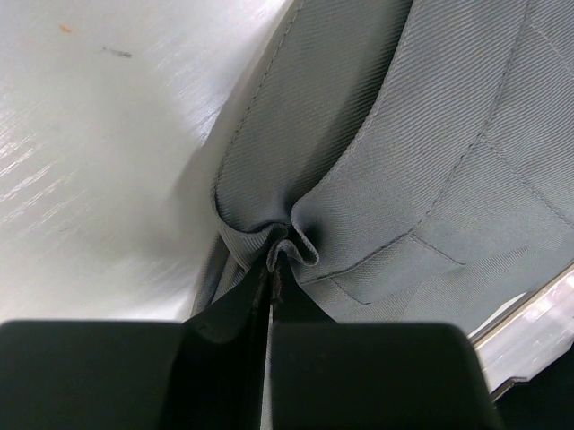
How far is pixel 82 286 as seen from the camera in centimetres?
12.1

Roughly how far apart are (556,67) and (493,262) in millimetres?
128

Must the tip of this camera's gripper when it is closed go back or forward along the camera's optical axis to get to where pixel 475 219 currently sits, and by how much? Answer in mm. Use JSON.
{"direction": "forward", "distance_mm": 37}

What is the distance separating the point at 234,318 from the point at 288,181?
64 mm

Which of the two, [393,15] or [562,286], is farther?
[562,286]

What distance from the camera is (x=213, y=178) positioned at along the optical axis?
120 millimetres

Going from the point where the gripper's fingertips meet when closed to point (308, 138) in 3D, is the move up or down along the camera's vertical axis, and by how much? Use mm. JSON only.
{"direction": "up", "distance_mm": 45}

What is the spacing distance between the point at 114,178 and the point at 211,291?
67 millimetres

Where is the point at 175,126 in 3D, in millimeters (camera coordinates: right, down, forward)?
(-33, -27, 103)

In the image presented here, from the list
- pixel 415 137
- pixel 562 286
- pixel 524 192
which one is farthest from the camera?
pixel 562 286

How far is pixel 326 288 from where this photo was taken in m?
0.175

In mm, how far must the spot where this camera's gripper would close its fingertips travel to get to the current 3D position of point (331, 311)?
58

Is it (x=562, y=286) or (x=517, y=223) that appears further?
(x=562, y=286)

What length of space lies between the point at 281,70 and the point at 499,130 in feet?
0.355

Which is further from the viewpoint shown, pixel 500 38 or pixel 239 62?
pixel 500 38

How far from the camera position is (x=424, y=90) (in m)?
0.129

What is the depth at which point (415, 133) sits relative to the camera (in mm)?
138

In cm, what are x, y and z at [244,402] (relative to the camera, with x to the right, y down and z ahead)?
(-0.8, 3.4, 6.4)

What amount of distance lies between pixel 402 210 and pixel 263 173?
6.9cm

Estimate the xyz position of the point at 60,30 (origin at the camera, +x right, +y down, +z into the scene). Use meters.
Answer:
(-0.051, -0.042, 0.079)

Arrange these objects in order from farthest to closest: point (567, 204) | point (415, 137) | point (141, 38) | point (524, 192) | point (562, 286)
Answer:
point (562, 286) → point (567, 204) → point (524, 192) → point (415, 137) → point (141, 38)

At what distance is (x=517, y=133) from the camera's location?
0.162m

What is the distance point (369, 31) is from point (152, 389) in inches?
4.63

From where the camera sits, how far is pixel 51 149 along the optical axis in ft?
0.302

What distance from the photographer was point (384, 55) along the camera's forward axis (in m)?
0.119

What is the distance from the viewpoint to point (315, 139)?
0.127m

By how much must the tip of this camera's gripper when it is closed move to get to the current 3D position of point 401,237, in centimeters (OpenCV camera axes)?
(6.1, -0.7, 2.0)
